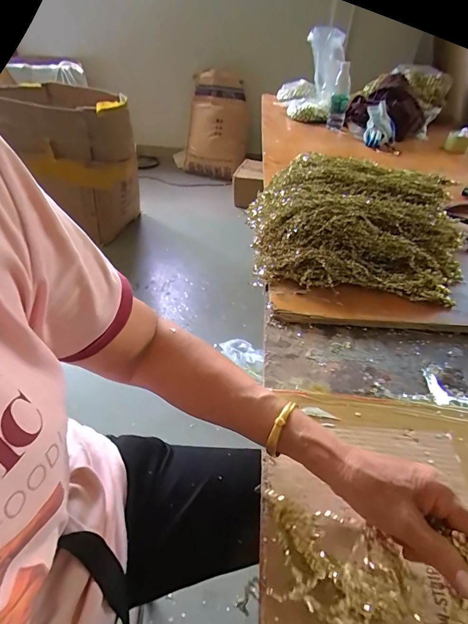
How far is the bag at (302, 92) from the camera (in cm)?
125.7
